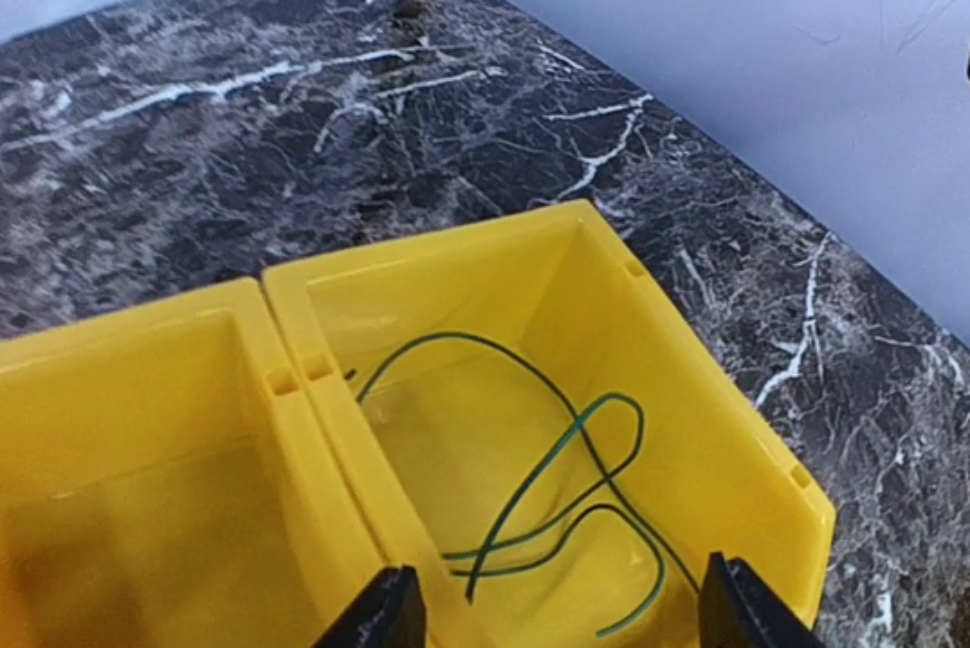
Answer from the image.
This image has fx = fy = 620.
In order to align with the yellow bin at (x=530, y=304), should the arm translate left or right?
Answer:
Left.
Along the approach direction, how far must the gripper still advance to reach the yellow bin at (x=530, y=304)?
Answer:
~15.1cm.
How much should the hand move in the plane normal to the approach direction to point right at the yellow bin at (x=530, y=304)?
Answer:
Left 1.0cm, then down 2.4cm.
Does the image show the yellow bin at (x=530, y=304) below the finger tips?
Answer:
No.
